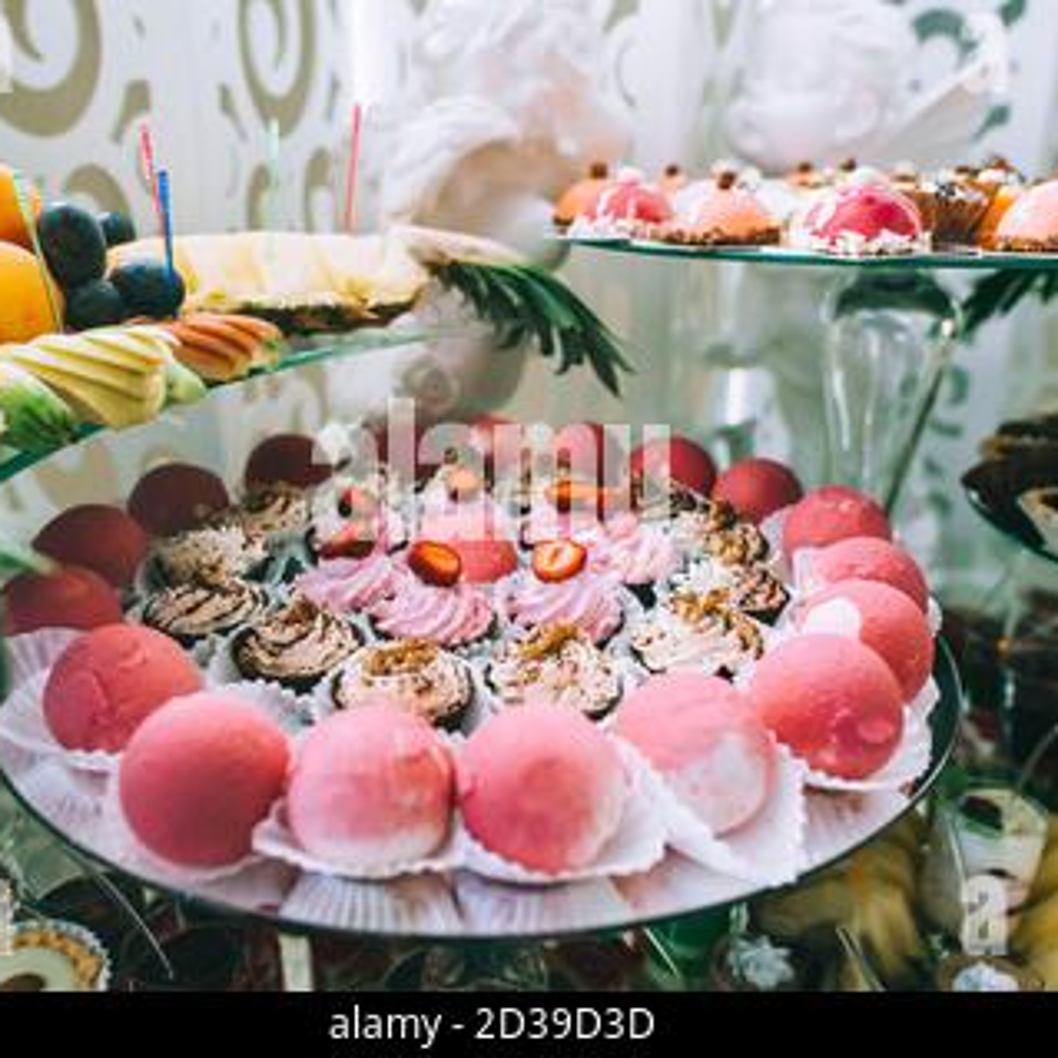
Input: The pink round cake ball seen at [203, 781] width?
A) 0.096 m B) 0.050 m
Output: B)
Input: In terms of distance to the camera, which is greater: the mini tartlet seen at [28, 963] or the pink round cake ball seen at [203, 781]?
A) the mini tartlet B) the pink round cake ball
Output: A)
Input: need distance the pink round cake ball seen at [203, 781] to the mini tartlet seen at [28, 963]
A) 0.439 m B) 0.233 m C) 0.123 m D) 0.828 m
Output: C)
